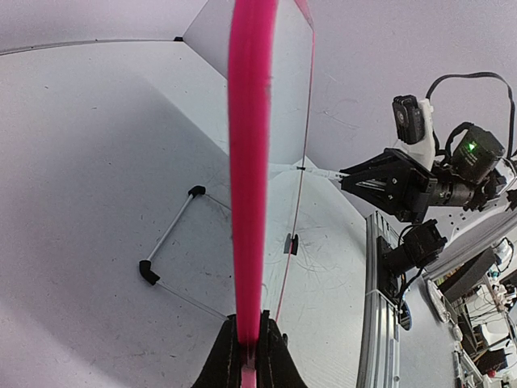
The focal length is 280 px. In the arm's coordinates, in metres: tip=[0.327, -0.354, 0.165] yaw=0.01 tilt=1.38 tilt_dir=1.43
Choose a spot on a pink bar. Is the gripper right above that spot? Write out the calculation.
Pink bar: at (254, 15)
Where the gripper would land: (134, 373)
Gap right in the image ≈ -0.058 m (measured parallel to the ground, though from here the point appears right of the landing spot)
Gap up in the image ≈ 0.010 m
Image right, in the arm's axes = (cos(yaw), sin(yaw)) = (cos(0.01), sin(0.01)) = (1.000, 0.010)
Image up, in the arm's axes = (-sin(yaw), cos(yaw)) = (-0.010, 1.000)
Move = gap right × image right + gap up × image up = -0.058 × (1.000, 0.010) + 0.010 × (-0.010, 1.000) = (-0.058, 0.009) m
Goal = tip + move = (0.327, -0.354) + (-0.058, 0.009) = (0.269, -0.345) m
Length of the move = √((-0.058)² + 0.009²) = 0.059 m
Lined up (within 0.02 m)? 0.059 ≥ 0.02, so no
